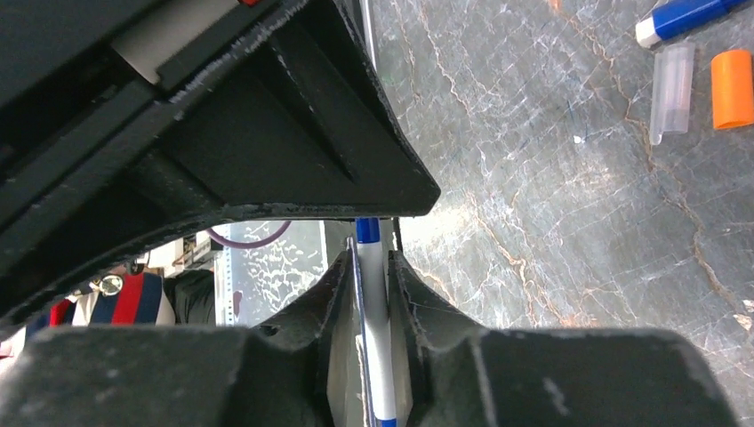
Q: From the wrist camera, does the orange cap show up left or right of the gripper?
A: right
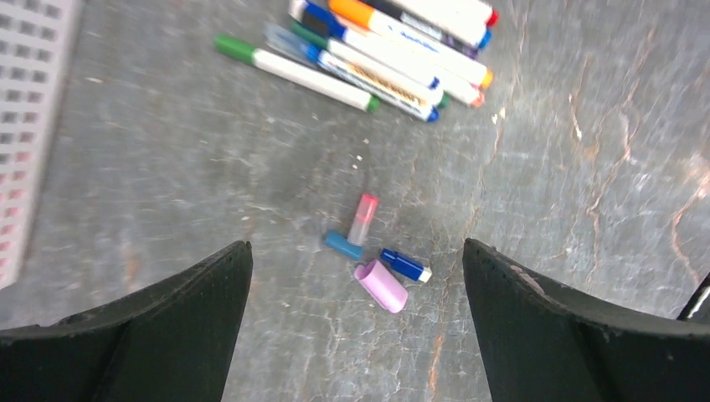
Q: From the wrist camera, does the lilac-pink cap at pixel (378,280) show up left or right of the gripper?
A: right
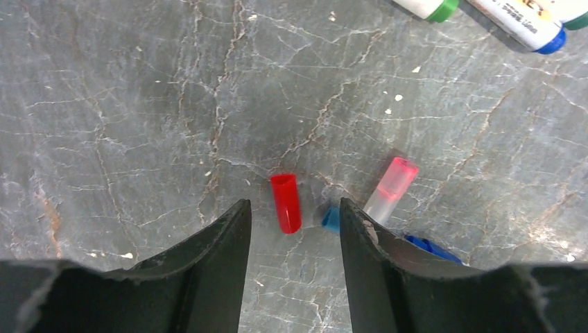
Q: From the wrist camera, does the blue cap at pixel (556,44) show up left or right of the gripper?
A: right
